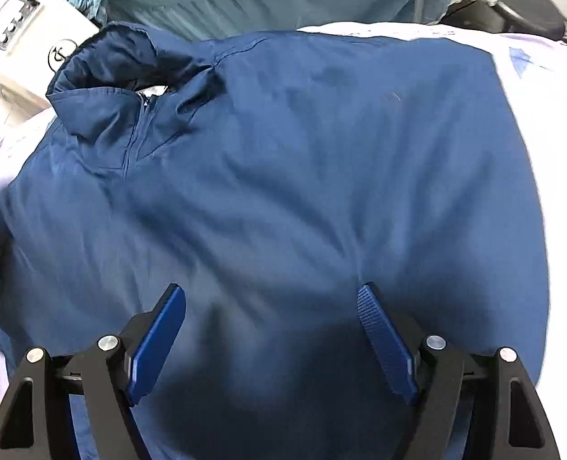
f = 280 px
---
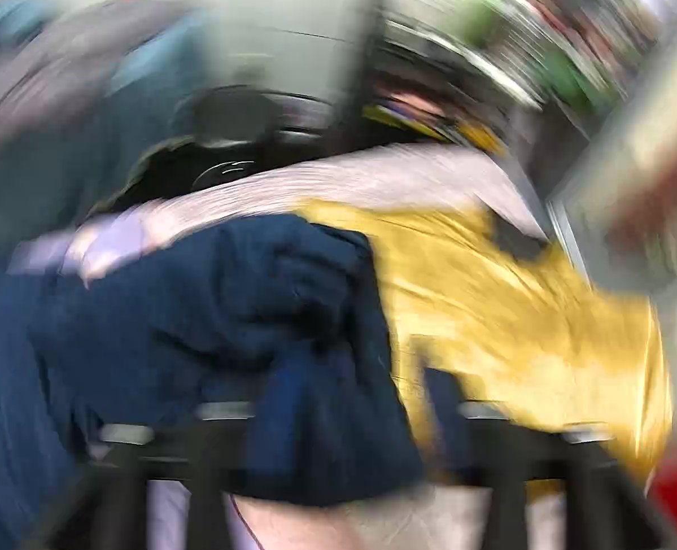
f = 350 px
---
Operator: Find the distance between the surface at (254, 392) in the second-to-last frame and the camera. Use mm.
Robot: 112 millimeters.
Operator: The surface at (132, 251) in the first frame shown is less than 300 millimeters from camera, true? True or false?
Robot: True.
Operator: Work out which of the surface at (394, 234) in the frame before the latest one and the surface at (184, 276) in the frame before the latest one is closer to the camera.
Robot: The surface at (394, 234) in the frame before the latest one.
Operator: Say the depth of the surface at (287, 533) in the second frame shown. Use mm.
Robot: 259 millimeters.
